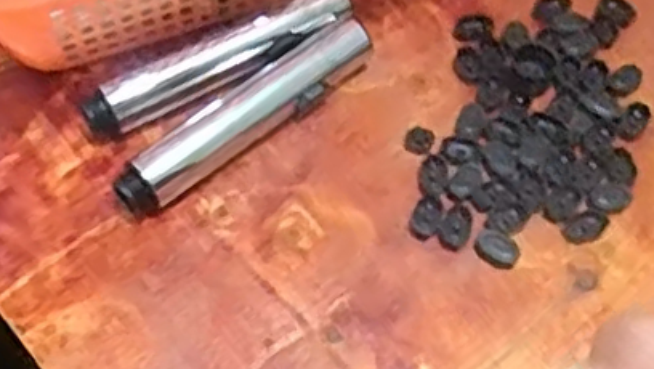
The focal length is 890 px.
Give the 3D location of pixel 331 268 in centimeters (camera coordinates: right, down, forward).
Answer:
(0.2, 4.0, 42.4)

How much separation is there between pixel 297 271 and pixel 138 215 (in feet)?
0.267

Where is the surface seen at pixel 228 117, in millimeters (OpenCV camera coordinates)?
(-48, -33, 440)

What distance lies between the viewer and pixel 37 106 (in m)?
0.467

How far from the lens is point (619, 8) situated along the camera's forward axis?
1.652 ft

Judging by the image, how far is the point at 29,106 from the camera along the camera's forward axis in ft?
1.541

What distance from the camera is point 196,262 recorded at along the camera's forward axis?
0.423 metres

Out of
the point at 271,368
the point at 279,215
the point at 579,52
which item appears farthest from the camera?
the point at 579,52

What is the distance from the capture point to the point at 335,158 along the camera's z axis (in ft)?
1.501

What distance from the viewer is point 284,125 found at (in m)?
0.463

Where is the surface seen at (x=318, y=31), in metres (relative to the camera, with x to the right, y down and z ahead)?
(-0.005, -0.080, 0.467)

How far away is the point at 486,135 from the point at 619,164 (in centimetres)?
6.9

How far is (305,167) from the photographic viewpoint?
45.3 cm

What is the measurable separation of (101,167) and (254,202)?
7.8 cm

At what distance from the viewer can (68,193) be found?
44.3cm

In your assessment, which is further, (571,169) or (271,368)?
(571,169)

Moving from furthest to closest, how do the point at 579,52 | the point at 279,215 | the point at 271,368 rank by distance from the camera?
the point at 579,52 → the point at 279,215 → the point at 271,368

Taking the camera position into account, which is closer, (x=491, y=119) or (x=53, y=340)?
(x=53, y=340)

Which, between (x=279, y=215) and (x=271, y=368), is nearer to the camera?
(x=271, y=368)

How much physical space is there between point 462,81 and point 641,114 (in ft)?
0.314

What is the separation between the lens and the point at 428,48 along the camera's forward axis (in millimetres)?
491

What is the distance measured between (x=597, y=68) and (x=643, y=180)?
0.071 m

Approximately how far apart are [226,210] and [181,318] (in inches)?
2.31
